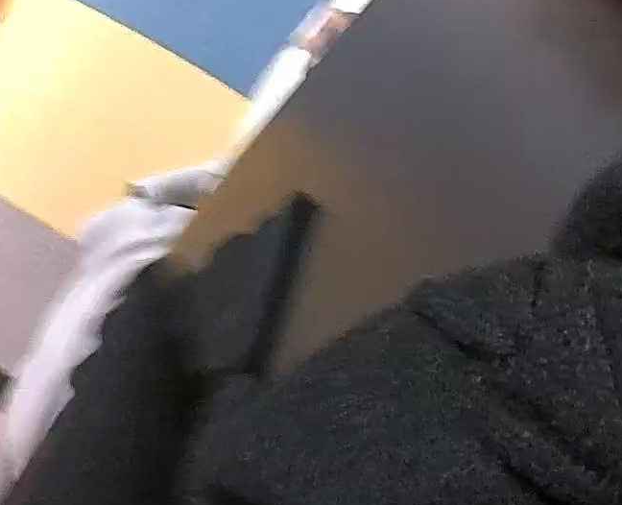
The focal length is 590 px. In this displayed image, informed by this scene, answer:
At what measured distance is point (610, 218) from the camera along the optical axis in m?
0.111

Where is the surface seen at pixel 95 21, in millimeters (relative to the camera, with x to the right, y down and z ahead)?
(-334, -422, 934)

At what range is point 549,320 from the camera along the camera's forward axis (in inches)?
4.08

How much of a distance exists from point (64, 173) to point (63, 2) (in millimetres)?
325

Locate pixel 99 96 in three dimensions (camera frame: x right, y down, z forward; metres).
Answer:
(-0.346, -0.290, 0.979)

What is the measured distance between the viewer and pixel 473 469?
93 millimetres

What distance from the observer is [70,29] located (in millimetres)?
937

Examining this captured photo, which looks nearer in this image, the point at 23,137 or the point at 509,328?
the point at 509,328

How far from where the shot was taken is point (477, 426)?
9.8cm

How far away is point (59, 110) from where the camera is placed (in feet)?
3.234

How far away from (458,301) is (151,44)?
0.952 m

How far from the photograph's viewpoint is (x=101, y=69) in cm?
96.3

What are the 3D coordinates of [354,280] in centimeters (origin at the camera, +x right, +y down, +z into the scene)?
(1.3, 0.8, 18.5)

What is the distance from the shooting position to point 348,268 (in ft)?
0.630

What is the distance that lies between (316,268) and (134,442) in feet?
0.277

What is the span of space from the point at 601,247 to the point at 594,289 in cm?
1.6

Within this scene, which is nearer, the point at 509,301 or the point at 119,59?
the point at 509,301

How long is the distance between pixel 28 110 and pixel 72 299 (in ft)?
1.245

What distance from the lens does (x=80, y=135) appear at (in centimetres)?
100.1
